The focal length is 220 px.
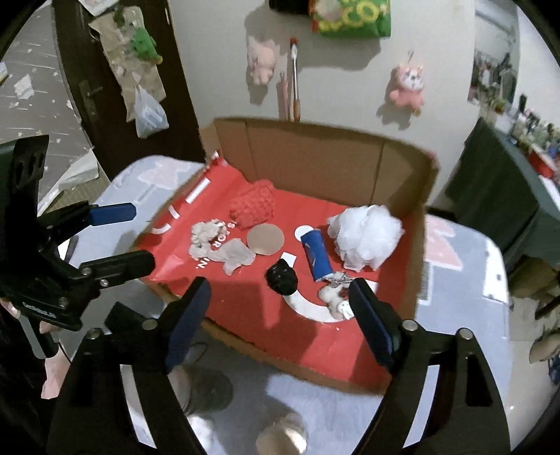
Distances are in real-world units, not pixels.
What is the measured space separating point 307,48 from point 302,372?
121.6 cm

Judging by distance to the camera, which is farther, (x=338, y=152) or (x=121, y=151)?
(x=121, y=151)

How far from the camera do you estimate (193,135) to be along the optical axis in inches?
59.17

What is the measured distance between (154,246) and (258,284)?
175mm

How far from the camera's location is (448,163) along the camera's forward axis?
2.971 ft

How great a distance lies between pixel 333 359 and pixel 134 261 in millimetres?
216

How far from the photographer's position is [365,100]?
91.8 cm

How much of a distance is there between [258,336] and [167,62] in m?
1.593

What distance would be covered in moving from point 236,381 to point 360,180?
0.315 m

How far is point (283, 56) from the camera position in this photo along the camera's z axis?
34.98 inches

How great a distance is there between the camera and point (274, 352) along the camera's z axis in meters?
0.209

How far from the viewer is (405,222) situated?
291 millimetres

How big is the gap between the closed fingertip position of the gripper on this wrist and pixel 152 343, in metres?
0.084

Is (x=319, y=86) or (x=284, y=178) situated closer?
(x=284, y=178)

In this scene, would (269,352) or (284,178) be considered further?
(284,178)

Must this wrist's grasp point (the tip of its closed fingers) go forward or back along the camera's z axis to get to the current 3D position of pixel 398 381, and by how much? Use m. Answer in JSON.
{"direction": "back", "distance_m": 0.085}

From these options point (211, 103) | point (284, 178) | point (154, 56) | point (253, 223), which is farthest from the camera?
point (211, 103)

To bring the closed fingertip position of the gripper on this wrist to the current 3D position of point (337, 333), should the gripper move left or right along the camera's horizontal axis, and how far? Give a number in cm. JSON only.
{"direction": "right", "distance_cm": 6.8}

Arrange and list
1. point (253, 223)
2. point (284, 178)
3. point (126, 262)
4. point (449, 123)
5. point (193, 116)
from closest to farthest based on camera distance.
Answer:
point (126, 262)
point (253, 223)
point (284, 178)
point (449, 123)
point (193, 116)

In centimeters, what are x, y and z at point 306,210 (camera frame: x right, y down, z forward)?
(4.6, -2.0, 35.2)

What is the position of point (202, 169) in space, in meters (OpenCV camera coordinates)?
(-0.132, -0.094, 0.354)

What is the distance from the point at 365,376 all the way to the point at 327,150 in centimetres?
29.4

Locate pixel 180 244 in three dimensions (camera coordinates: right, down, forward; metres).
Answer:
(-0.155, 0.033, 0.317)

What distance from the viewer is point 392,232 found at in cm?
24.2

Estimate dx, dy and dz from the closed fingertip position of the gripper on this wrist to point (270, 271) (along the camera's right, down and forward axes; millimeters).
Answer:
(-11, 21, 129)

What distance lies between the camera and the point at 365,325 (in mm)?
86

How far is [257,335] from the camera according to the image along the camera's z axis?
0.750 ft
